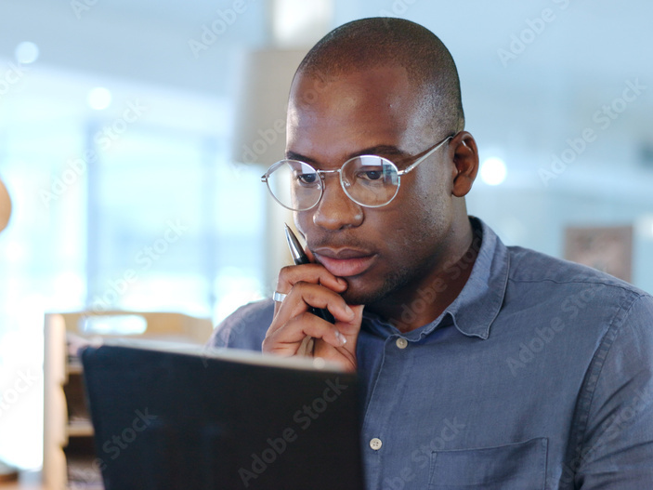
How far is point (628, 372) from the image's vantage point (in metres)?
1.05

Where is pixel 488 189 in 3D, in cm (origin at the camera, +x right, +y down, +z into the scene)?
(96, -33, 450)

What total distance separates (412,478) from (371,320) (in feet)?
0.89

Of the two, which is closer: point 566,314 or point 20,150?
point 566,314

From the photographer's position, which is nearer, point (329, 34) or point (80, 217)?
point (329, 34)

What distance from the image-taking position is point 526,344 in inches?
45.4

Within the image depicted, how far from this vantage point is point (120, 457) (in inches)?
33.1

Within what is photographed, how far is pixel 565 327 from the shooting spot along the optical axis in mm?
1135

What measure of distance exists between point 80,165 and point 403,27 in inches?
141

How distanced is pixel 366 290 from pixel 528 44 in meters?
3.43

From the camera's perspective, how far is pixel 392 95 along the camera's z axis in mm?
1133

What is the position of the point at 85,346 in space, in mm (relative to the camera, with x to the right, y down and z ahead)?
(-277, 117, 883)

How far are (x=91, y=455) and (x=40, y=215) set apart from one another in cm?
287

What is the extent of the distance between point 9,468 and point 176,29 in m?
3.39

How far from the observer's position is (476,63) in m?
4.41

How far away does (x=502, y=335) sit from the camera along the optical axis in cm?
118

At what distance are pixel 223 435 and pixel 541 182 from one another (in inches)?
151

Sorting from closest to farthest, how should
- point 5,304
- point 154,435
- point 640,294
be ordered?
point 154,435, point 640,294, point 5,304

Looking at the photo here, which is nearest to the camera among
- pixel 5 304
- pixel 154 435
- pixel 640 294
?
pixel 154 435

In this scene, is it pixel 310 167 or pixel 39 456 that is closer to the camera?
pixel 310 167

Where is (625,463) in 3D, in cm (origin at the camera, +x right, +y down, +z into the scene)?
(39, 29, 100)

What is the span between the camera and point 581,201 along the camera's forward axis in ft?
13.5

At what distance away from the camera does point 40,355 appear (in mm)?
4084
